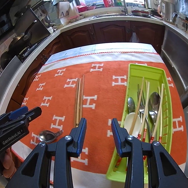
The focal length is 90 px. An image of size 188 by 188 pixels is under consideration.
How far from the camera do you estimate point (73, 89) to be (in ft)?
0.996

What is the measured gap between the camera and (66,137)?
7.7cm

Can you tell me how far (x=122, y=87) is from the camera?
0.848 feet

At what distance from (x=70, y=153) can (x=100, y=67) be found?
31.0cm

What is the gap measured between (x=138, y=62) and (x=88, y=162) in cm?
37.1

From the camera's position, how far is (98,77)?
0.998 feet

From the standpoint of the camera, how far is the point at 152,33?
607mm

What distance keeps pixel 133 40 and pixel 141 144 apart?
955mm

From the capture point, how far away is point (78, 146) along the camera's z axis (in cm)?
6.9

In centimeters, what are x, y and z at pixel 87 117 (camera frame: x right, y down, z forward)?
(-1.7, 6.2, 23.4)

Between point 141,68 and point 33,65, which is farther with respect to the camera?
point 33,65

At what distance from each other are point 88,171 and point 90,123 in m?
0.127

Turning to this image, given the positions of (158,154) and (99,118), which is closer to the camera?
(158,154)

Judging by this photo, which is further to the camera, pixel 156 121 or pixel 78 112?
pixel 78 112

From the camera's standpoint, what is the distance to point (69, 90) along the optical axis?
30.5 centimetres

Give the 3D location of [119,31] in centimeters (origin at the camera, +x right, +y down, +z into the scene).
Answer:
(24.4, -63.6, 70.1)

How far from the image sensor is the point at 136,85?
0.249 metres
